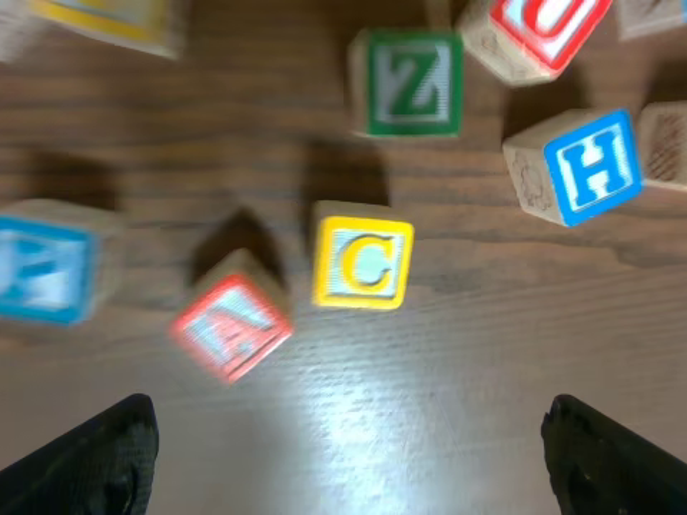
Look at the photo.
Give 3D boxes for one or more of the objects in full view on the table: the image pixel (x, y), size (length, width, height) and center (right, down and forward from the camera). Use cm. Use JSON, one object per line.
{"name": "red letter block", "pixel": [238, 315], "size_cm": [3.4, 3.1, 3.1], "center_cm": [-3.8, 1.7, 16.4]}

